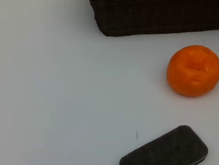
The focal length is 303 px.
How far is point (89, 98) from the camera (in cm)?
45.0
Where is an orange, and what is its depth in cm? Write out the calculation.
Position in the image: (194, 70)
Opposite edges: (193, 45), (193, 97)
Size in pixels = 97 - 45 = 52 px
Physical size ≈ 7.5 cm
Distance = focal length × physical size / size in pixels = 303 × 7.5 / 52 = 43.7 cm
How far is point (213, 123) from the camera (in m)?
0.43
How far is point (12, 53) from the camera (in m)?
0.50
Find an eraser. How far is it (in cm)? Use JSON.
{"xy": [164, 158], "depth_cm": 37.9}
